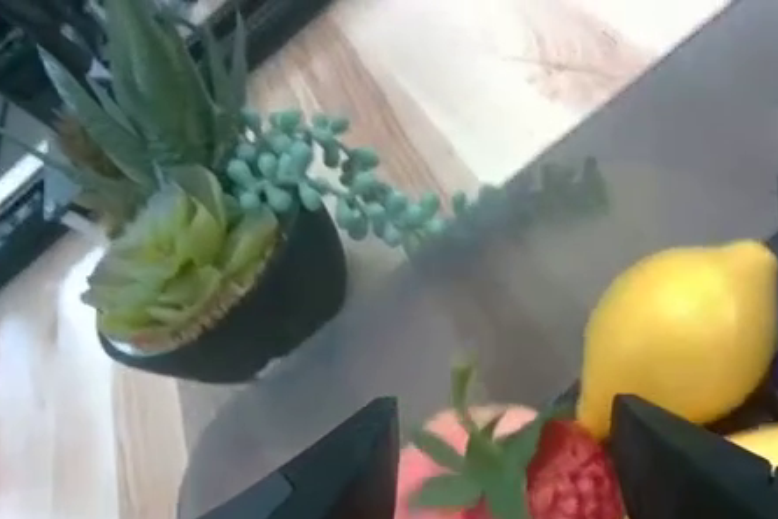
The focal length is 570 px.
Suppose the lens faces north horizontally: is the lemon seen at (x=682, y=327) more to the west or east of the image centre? East
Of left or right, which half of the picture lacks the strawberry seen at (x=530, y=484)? Left
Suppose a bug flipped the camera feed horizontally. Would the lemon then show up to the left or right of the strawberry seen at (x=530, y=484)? Left
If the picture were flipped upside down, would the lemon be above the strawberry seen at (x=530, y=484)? No
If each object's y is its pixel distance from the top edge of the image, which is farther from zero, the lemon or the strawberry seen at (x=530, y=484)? The strawberry
